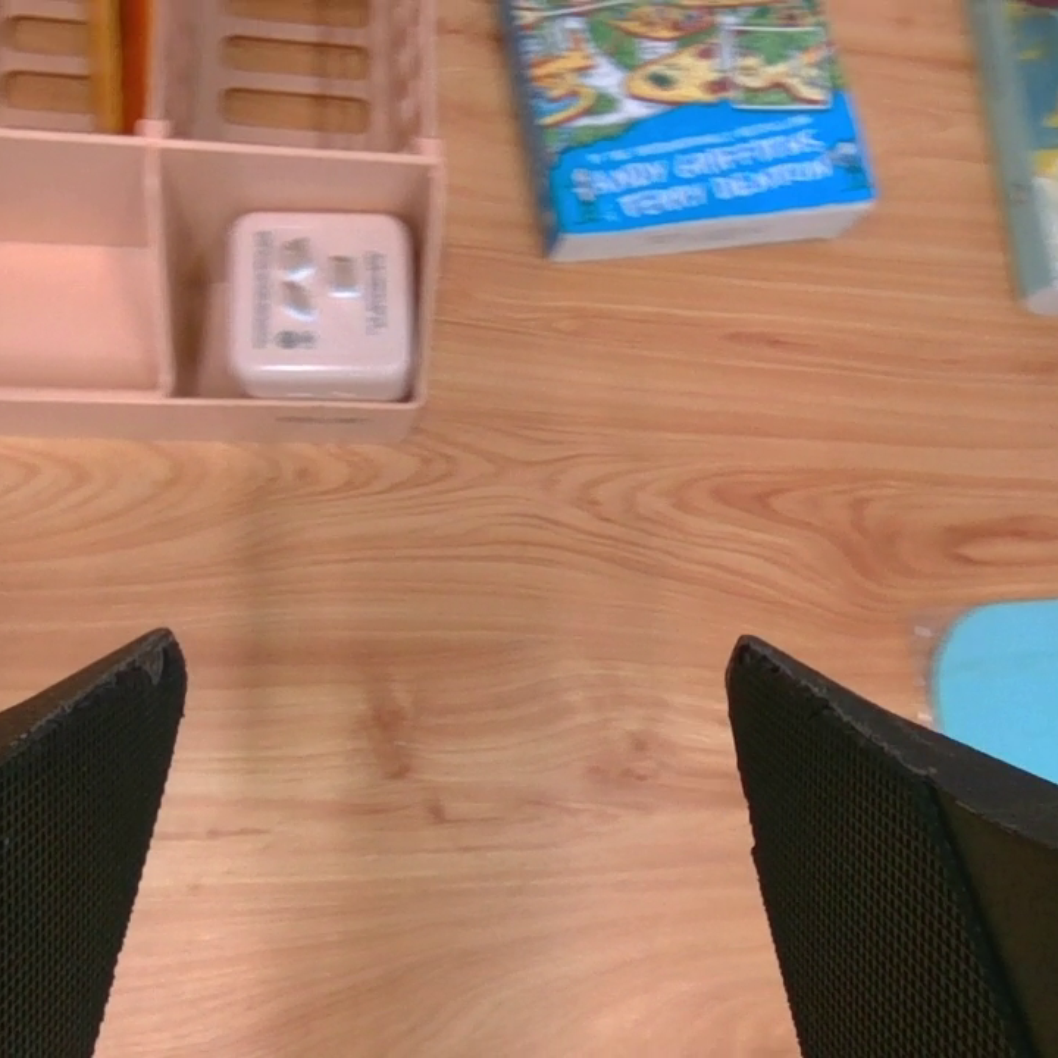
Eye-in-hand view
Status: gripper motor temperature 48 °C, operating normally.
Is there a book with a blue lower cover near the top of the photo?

Yes, a book with a blue lower cover is visible near the top.

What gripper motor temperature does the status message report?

48 °C

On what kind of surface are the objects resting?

A light brown wood-grain surface

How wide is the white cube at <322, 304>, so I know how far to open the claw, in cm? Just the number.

5.8

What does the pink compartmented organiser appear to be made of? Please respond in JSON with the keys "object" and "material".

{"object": "pink compartmented organiser", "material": "plastic"}

